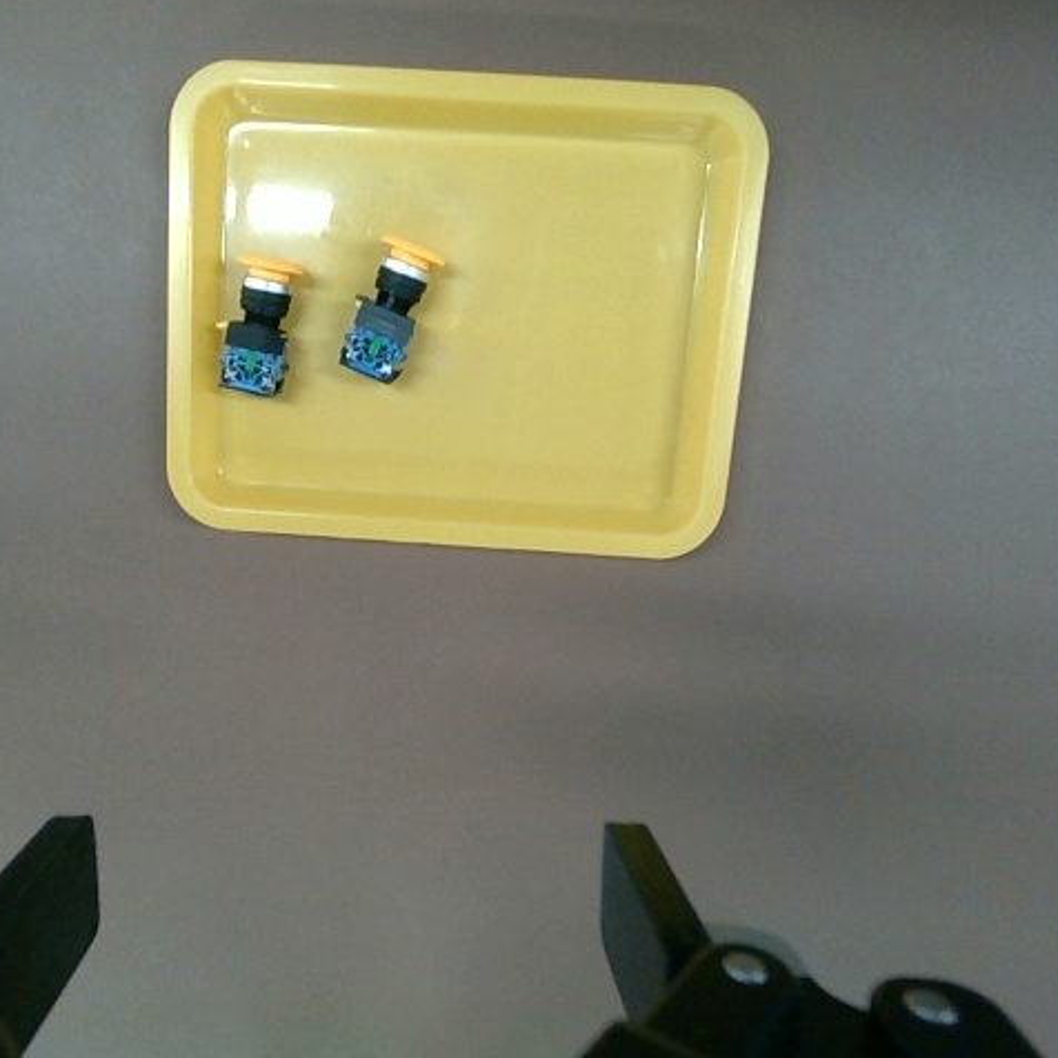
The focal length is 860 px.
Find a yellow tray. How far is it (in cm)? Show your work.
Pixel: (559, 412)
Opposite edges: (170, 291), (744, 326)
Apparent size = √((744 − 170)² + (326 − 291)²) = 575 px
Actual size ≈ 33.4 cm
Depth = focal length × actual size / apparent size = 860 × 33.4 / 575 = 50.0 cm
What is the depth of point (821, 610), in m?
0.542
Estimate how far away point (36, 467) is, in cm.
54.6
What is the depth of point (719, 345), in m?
0.498
